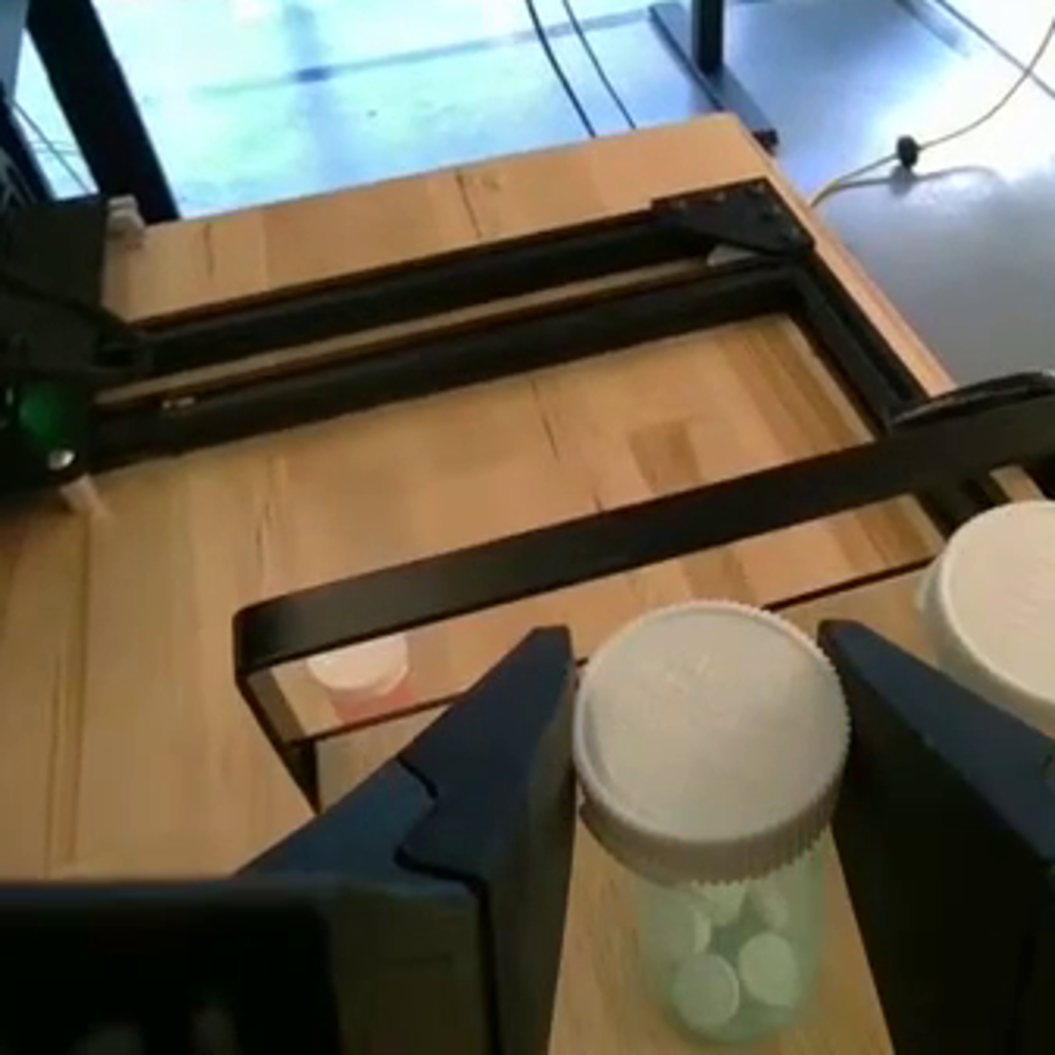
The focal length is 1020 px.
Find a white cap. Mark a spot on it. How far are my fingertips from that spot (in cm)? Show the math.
Where the fingertips would meet: at (708, 665), depth ≈ 10.9 cm
White cap: at (709, 705), depth ≈ 9.3 cm
Forward = object depth - fingertip depth = 9.3 - 10.9 = -1.6 cm
Right of the fingertips ≈ -0.1 cm
Down from the fingertips ≈ 0.1 cm
Total distance = sqrt(forward^2 + right^2 + down^2) = sqrt((-1.6)^2 + (-0.1)^2 + 0.1^2) = 1.6 cm
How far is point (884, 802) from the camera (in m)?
0.082
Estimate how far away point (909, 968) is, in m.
0.078
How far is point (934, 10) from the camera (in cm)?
272.1
